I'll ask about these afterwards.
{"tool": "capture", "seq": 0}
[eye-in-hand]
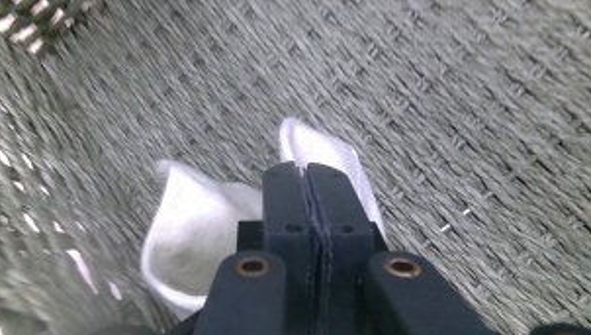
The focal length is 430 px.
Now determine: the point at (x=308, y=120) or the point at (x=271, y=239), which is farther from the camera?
The point at (x=308, y=120).
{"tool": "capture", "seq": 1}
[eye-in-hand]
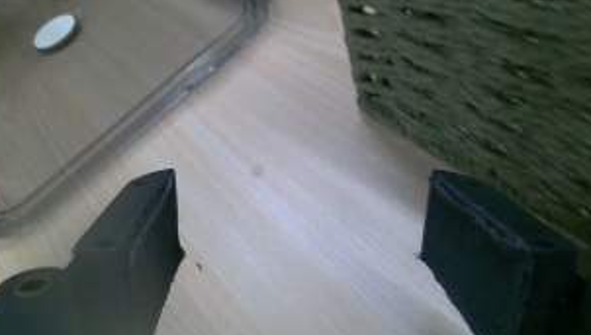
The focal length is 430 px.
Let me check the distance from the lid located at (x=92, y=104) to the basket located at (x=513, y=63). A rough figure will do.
Approximately 0.22 metres.
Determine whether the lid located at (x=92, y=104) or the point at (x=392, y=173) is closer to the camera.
The point at (x=392, y=173) is in front.
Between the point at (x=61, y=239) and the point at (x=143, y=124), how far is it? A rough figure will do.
~0.07 metres
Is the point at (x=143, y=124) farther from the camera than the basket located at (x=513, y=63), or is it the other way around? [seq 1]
The point at (x=143, y=124), I'd say.
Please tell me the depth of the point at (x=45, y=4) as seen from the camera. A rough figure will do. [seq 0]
That's 0.18 metres.
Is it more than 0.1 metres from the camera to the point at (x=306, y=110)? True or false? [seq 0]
true
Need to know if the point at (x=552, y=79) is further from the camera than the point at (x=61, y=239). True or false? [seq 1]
false
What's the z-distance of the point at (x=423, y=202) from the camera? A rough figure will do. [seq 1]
Looks like 0.16 metres.
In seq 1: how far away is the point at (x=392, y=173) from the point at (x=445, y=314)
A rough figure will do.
Roughly 0.06 metres in a straight line.
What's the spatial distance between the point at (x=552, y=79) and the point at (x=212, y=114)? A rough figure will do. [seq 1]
That's roughly 0.15 metres.
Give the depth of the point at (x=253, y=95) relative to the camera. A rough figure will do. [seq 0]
About 0.19 metres from the camera.
